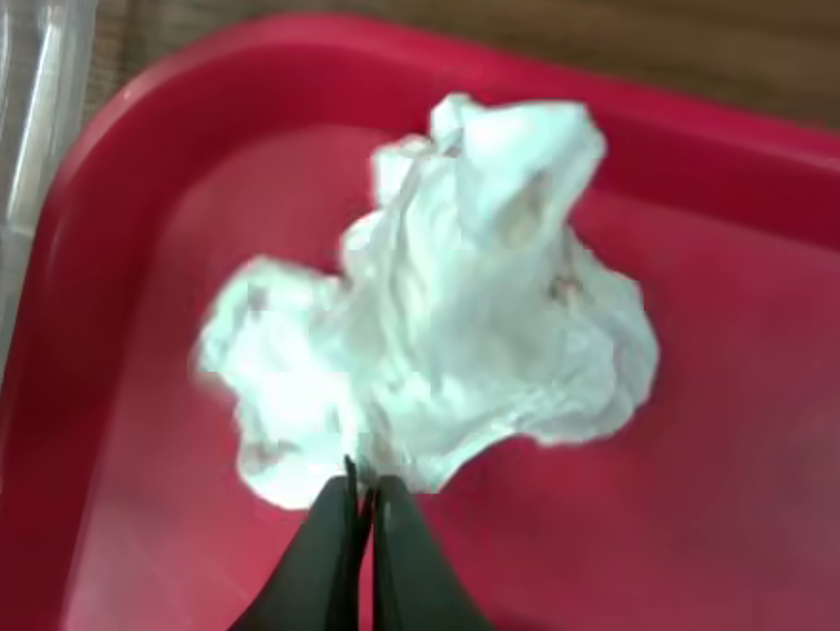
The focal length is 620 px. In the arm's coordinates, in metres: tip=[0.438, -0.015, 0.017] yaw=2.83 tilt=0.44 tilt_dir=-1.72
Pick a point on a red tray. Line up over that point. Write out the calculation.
Red tray: pixel (827, 443)
Going straight down, the gripper lands at: (373, 465)
Gap right in the picture ≈ 0.084 m
Gap up in the picture ≈ 0.006 m
Picture right, in the arm's axes = (cos(yaw), sin(yaw)) = (cos(2.83), sin(2.83)) = (-0.952, 0.307)
Picture up, in the arm's axes = (-sin(yaw), cos(yaw)) = (-0.307, -0.952)
Move = gap right × picture right + gap up × picture up = 0.084 × (-0.952, 0.307) + 0.006 × (-0.307, -0.952) = (-0.082, 0.020) m
Target = tip + move = (0.438, -0.015) + (-0.082, 0.020) = (0.356, 0.005) m
Length of the move = √((-0.082)² + 0.020²) = 0.084 m
Lined up before moving (within 0.02 m)? 0.084 ≥ 0.02, so no
